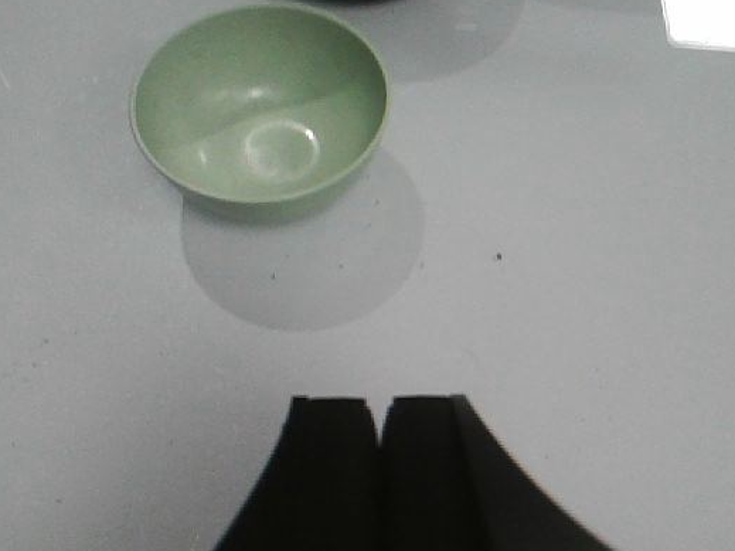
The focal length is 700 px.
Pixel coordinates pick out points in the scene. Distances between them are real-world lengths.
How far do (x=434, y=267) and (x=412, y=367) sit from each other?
59 millimetres

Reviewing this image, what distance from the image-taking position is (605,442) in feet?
1.111

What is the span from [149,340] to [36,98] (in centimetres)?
18.4

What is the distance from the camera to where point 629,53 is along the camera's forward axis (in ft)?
1.493

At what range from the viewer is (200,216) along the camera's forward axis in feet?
1.294

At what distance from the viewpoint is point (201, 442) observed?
0.336 metres

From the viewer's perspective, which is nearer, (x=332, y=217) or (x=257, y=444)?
(x=257, y=444)

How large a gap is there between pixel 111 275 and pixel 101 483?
0.109 meters

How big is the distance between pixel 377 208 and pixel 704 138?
0.205m

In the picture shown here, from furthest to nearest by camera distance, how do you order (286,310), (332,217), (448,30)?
1. (448,30)
2. (332,217)
3. (286,310)

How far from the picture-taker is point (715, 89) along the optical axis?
17.38 inches

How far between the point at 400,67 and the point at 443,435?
1.249 ft

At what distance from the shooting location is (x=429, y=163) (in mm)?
413

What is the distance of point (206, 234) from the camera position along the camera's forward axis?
15.31 inches

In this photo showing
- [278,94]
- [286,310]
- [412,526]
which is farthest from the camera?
[278,94]

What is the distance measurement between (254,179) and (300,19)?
9.6 centimetres

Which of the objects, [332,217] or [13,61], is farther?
[13,61]

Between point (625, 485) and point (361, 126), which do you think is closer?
point (625, 485)

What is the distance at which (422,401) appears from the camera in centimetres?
11.2

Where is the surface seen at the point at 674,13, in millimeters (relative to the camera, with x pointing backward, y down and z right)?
(-472, -177, 207)

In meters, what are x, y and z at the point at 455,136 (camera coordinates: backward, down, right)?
(-0.423, -0.084, 0.053)

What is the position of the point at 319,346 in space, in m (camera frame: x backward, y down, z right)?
(-0.359, 0.036, -0.025)

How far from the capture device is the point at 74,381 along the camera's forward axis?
349 millimetres
